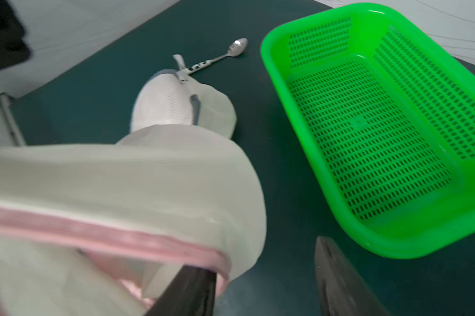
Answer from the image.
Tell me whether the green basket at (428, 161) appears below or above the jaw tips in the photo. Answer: Above.
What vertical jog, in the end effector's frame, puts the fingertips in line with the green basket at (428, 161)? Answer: Down 12.2 centimeters.
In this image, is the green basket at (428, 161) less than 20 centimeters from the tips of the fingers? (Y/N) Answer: N.
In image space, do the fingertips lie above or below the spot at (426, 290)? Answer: Above.
